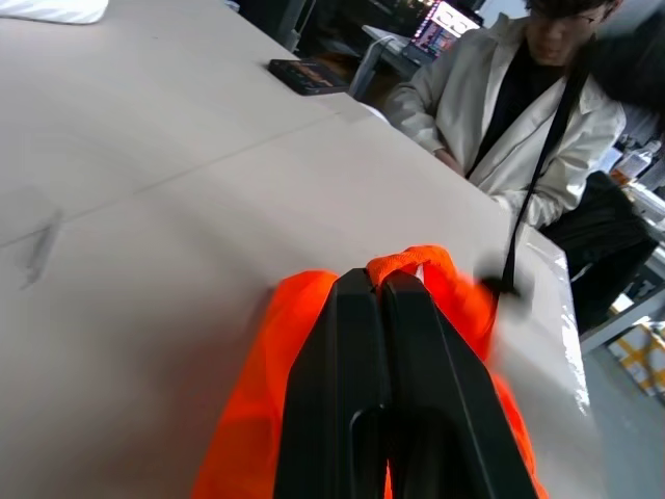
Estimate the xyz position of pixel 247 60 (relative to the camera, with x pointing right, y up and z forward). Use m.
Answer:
(-0.114, 0.257, 0.549)

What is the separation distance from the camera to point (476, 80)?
2.927ft

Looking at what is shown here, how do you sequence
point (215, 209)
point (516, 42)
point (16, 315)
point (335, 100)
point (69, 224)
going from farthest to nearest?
point (516, 42) > point (335, 100) > point (215, 209) > point (69, 224) > point (16, 315)

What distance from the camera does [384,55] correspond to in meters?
1.42

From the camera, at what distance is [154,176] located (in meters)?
0.29

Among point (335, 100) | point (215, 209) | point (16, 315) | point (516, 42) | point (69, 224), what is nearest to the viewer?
point (16, 315)

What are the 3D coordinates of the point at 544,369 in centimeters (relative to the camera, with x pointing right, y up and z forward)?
(18.8, -10.5, 36.1)

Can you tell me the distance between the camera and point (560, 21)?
79.1cm

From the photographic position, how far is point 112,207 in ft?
0.82

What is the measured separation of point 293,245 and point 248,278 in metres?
0.06

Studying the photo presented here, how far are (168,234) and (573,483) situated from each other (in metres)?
0.32

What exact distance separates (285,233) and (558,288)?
1.247 ft

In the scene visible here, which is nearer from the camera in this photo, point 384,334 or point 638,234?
point 384,334

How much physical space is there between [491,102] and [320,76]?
0.45 meters

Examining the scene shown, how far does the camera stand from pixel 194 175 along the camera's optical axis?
0.31 m

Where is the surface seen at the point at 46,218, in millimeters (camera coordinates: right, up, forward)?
(-156, 18, 222)

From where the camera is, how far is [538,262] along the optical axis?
1.781 feet

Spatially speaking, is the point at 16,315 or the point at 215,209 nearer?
the point at 16,315

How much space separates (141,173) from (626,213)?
1005 millimetres

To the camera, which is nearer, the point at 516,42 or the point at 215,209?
the point at 215,209

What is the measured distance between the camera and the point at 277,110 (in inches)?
18.77

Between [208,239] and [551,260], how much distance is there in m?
0.50

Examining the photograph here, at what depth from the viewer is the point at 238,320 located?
0.772ft
